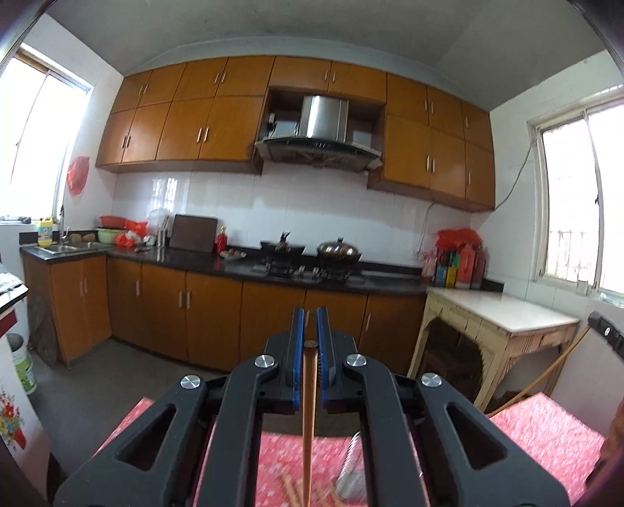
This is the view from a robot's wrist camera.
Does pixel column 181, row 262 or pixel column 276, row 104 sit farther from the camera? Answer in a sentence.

Comparing pixel column 276, row 104 and pixel column 181, row 262, the more distant object is pixel column 276, row 104.

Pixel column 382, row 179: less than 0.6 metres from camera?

no

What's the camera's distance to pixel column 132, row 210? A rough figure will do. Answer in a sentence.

The camera's distance to pixel column 132, row 210 comes out to 1.8 metres.

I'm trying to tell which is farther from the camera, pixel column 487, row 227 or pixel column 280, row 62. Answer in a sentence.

Between pixel column 487, row 227 and pixel column 280, row 62, the one lying at greater depth is pixel column 487, row 227.

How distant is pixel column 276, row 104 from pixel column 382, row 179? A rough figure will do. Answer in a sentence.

The estimated distance from pixel column 276, row 104 to pixel column 382, row 179 is 1.1 metres.

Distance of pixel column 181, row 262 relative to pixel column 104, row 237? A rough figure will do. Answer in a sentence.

Measured in 3D, the distance from pixel column 104, row 237 to pixel column 181, row 262 is 0.9 metres.

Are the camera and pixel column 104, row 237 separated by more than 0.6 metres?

yes

